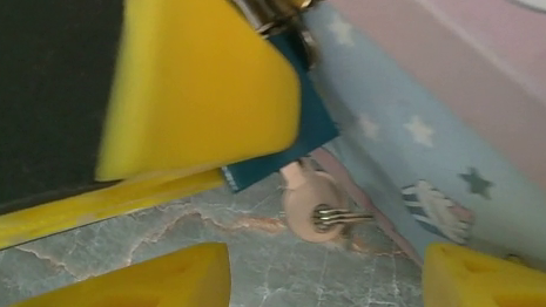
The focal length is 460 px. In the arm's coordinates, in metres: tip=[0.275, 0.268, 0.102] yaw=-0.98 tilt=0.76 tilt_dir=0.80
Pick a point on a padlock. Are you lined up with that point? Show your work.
Padlock: pixel (311, 123)
Where the gripper would land, going straight down: (371, 247)
Offset right in the image ≈ -0.001 m
Offset up in the image ≈ 0.027 m
Image right, in the arm's axes = (cos(yaw), sin(yaw)) = (cos(-0.98), sin(-0.98)) = (0.557, -0.830)
Image up, in the arm's axes = (-sin(yaw), cos(yaw)) = (0.830, 0.557)
Move = offset right × image right + offset up × image up = -0.001 × (0.557, -0.830) + 0.027 × (0.830, 0.557) = (0.022, 0.016) m
Target = tip + move = (0.275, 0.268) + (0.022, 0.016) = (0.297, 0.284) m
Length of the move = √(0.022² + 0.016²) = 0.027 m
Lined up (within 0.02 m)? 0.027 ≥ 0.02, so no
